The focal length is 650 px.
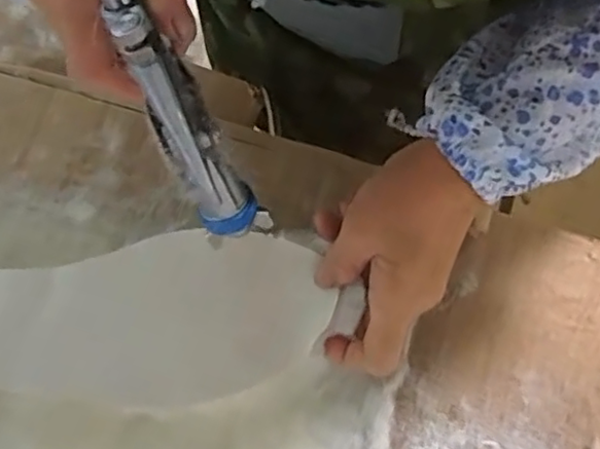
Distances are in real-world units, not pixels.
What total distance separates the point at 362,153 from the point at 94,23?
389mm

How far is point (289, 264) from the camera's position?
0.376m

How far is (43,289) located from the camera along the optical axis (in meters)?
0.364

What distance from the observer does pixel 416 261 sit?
1.048 feet

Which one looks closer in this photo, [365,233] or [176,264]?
[365,233]

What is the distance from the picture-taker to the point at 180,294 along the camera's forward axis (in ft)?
1.228

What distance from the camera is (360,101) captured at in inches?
18.59

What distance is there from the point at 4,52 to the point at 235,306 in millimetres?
240

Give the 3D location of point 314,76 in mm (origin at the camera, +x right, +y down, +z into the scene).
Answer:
(10, -108, 472)

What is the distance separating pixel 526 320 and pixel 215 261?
0.193m

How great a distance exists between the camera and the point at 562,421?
1.303 feet

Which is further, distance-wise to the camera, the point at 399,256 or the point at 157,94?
the point at 399,256

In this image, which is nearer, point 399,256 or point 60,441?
point 399,256

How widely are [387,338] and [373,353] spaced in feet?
0.037

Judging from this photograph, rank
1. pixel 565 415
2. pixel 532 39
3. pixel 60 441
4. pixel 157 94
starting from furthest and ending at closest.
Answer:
pixel 565 415 > pixel 60 441 > pixel 532 39 > pixel 157 94

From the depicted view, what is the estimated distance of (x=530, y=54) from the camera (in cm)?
30.3

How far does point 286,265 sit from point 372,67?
156 mm

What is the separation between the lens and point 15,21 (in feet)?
1.473

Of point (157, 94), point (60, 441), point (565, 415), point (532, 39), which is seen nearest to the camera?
point (157, 94)

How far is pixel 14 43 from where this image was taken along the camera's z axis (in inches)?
17.29

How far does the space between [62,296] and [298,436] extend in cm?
15.4

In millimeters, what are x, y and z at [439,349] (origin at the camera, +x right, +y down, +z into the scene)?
(85, 77, 406)

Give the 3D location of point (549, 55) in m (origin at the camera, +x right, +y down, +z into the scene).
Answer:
(0.113, -0.077, 0.298)
